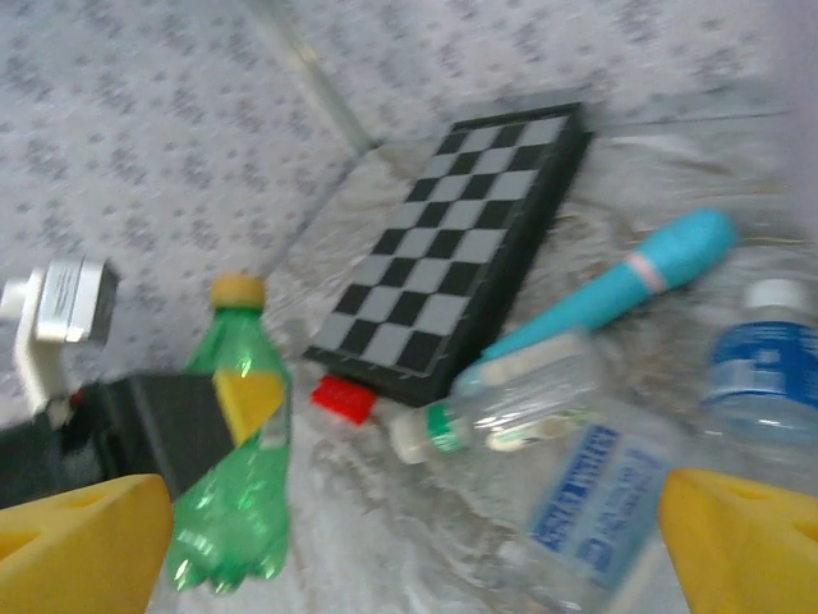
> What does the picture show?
A checkered board, several plastic bottles, a teal club-shaped object and a small red item lie on a marbled surface by floral-patterned walls, with yellow-tipped gripper parts in view.
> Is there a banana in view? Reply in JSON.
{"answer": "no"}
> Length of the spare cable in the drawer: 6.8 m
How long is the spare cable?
6.8 m
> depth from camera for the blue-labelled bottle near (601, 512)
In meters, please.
0.265 metres
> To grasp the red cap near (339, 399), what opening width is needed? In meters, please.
0.034 metres
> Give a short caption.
Chessboard and plastic bottles
